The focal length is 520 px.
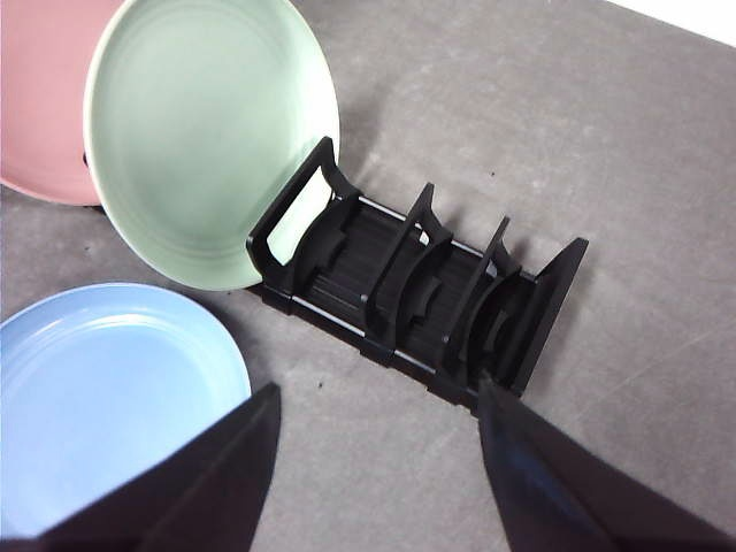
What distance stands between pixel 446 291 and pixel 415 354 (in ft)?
0.169

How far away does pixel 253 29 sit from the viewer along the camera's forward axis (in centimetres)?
34.6

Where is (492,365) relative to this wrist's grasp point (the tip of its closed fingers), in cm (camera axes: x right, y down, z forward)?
(7.6, 3.1, 22.4)

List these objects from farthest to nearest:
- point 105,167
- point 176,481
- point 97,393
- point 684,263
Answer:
1. point 684,263
2. point 97,393
3. point 105,167
4. point 176,481

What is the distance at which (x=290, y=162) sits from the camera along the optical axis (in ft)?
1.285

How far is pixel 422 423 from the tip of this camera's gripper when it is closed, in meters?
0.245

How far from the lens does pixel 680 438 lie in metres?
0.355

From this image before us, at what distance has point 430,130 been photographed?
18.89 inches

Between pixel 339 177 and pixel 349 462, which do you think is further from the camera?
pixel 339 177

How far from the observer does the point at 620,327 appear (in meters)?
0.392

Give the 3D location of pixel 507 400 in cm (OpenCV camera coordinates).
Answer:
(2.7, 2.6, 10.7)

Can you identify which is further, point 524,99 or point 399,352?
point 524,99

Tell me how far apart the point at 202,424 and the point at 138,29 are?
0.237 m

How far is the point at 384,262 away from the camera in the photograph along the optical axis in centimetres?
28.9

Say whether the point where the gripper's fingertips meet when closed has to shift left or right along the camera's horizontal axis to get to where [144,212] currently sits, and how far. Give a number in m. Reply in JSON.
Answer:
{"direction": "left", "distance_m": 0.139}

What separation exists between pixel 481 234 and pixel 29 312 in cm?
33.0

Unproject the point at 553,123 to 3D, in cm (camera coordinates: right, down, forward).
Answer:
(16.5, -14.1, 48.8)

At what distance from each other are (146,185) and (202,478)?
0.271 meters

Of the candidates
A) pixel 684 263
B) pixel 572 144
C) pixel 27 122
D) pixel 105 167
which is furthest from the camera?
pixel 572 144

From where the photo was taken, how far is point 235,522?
94mm

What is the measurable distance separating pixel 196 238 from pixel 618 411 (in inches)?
12.28

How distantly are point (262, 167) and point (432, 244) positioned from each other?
13.8 centimetres

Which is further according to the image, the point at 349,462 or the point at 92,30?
the point at 92,30

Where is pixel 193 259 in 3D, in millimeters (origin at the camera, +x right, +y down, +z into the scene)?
(-118, -10, 335)

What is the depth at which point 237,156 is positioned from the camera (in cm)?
36.6

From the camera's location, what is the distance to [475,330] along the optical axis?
342 millimetres

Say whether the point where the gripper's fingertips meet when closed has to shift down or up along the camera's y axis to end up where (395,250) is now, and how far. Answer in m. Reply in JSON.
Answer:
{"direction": "up", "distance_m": 0.043}
